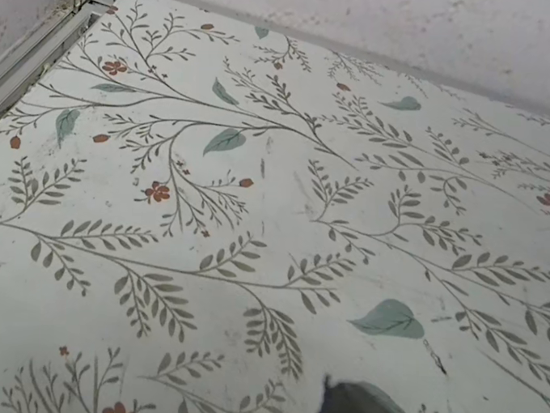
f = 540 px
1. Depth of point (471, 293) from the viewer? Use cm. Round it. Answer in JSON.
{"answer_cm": 31}
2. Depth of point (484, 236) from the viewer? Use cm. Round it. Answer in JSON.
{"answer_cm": 34}
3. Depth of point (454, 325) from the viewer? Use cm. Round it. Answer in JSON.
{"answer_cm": 30}
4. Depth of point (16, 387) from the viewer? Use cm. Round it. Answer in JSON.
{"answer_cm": 21}
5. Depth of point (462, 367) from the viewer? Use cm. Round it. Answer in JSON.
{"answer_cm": 28}
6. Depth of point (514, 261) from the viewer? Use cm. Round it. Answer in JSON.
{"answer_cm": 34}
